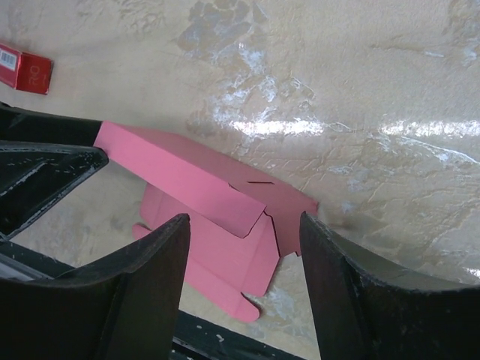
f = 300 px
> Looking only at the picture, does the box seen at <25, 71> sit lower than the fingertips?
no
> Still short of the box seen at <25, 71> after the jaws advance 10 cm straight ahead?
yes
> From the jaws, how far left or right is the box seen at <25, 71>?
288 mm left
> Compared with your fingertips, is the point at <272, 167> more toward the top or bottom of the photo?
top
